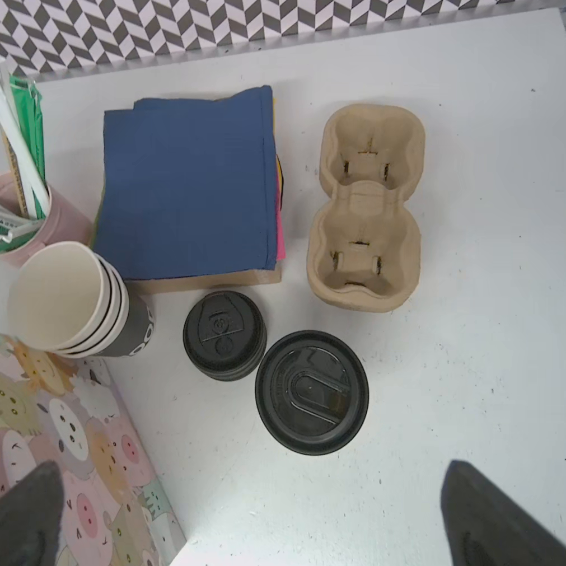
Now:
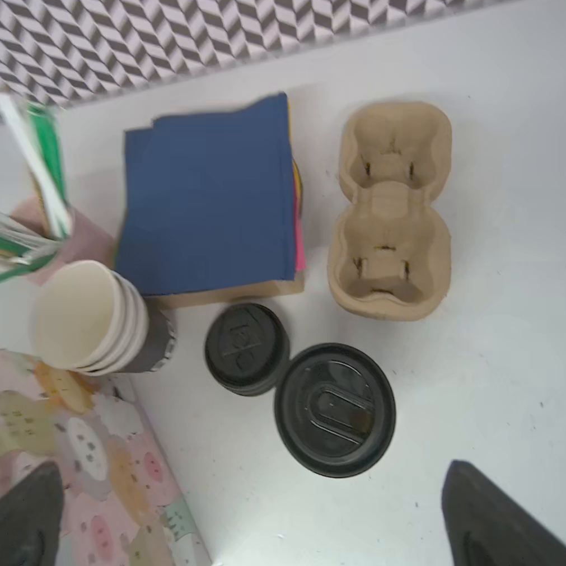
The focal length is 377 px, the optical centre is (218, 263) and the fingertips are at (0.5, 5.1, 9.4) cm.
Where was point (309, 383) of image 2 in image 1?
[289, 368]
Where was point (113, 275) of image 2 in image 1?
[97, 258]
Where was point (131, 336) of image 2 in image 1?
[114, 319]
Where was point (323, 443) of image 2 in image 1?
[302, 423]
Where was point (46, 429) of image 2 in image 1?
[29, 409]
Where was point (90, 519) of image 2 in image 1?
[75, 497]
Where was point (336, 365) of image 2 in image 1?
[316, 351]
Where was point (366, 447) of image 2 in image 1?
[342, 426]
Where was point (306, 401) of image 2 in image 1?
[287, 384]
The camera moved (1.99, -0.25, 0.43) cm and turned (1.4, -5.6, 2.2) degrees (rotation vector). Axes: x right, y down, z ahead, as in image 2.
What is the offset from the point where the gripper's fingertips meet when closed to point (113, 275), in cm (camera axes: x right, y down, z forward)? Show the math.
Match in image 1: (97, 258)
Lens distortion: small
With the camera's turn undone = (97, 258) rotated by (-1.4, 5.6, -2.2) degrees = (137, 271)
Disparity in x = 137 - 113 = 24 px
Pixels from centre = 137 - 218 = -81 px
Depth = (focal length × move right - pixels from centre × move ahead) / disparity = (377 × 1.99 - (-81) × 0.43) / 24 = (750.23 - (-34.83)) / 24 = 785.06 / 24 = 32.7 cm
Right of the camera = (x - centre x) × depth / focal length = (113 - 218) × 32.7 / 377 = -9.1 cm
Down from the camera = (y - centre y) × depth / focal length = (275 - 263) × 32.7 / 377 = 1.0 cm
From the fingertips = (right, down, depth) - fingertips = (-9.1, 1.0, 32.7) - (0.5, 5.1, 9.4) = (-9.6, -4.1, 23.3) cm
Between the fingers? no
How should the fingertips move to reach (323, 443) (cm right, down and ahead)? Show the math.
Match in image 1: (302, 423)
Lens distortion: small
With the camera's turn undone = (302, 423) rotated by (-1.4, 5.6, -2.2) degrees = (349, 434)
Disparity in x = 349 - 323 = 26 px
Pixels from centre = 349 - 218 = 131 px
Depth = (focal length × move right - pixels from centre × move ahead) / disparity = (377 × 1.99 - 131 × 0.43) / 26 = (750.23 - 56.33) / 26 = 693.9 / 26 = 26.7 cm
Right of the camera ≈ 7.5 cm
Down from the camera ≈ 11.8 cm
From the fingertips = (right, down, depth) - fingertips = (7.5, 11.8, 26.7) - (0.5, 5.1, 9.4) = (7.0, 6.7, 17.3) cm
Between the fingers? no
